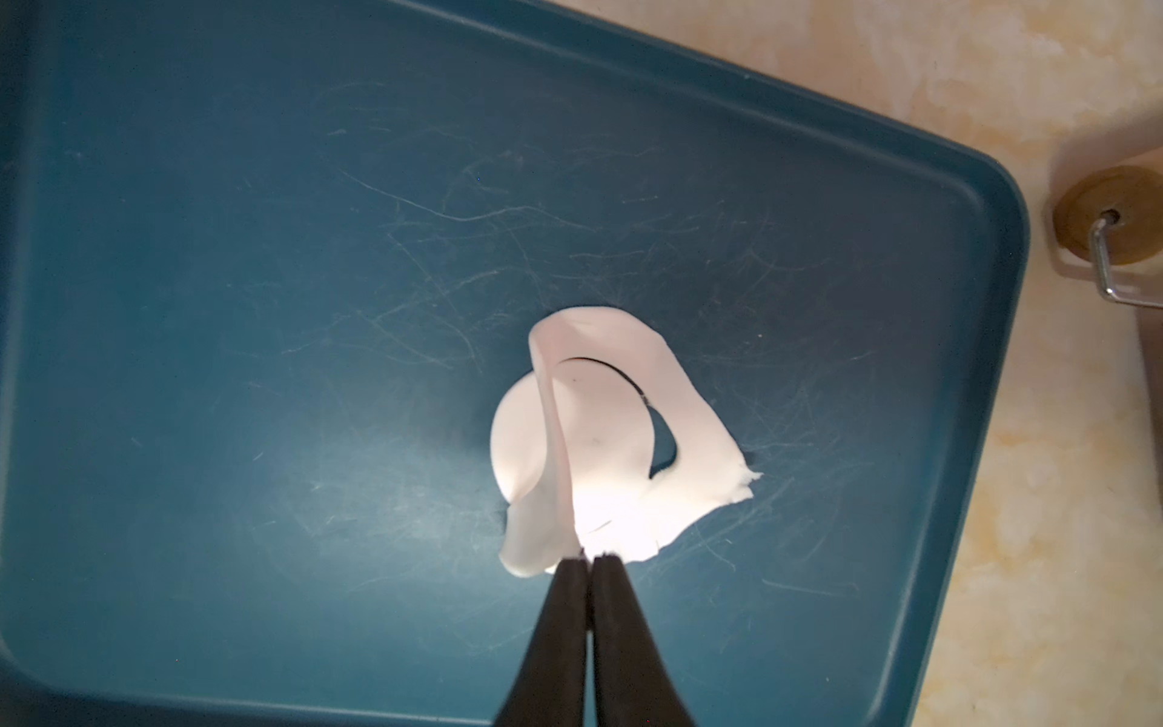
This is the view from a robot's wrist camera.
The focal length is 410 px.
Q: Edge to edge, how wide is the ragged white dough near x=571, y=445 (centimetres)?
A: 8.4
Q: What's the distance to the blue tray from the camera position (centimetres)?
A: 14.3
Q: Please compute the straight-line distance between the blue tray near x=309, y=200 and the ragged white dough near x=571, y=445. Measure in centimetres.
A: 12.5
